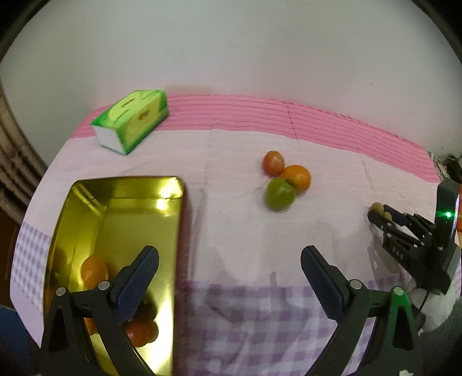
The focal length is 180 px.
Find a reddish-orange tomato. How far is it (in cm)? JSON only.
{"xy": [273, 161], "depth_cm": 22.9}
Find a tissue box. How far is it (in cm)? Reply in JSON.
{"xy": [124, 124], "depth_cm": 23.1}
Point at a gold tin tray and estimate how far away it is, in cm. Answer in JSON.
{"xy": [109, 218], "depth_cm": 19.9}
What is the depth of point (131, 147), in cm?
26.8
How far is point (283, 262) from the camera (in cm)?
18.1
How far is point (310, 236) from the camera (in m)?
0.20
